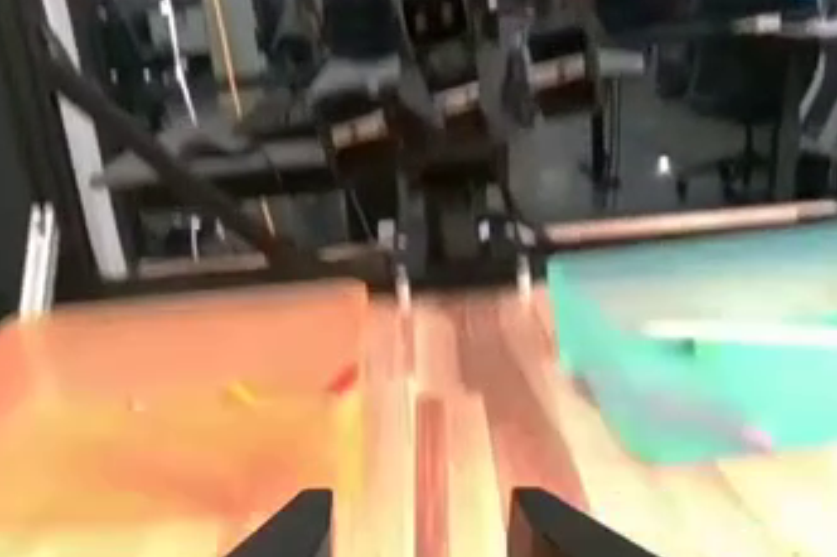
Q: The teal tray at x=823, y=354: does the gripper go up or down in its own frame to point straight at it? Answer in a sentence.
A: To aim directly at the teal tray at x=823, y=354, the end effector must shift, in its own frame, down.
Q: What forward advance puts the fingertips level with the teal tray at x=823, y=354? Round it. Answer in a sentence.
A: Ignoring sideways offset, the teal tray at x=823, y=354 is ahead of the fingertips along the gripper's axis by 28 cm.
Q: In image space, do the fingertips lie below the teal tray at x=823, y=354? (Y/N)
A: Y.
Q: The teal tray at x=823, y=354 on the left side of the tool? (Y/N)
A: N
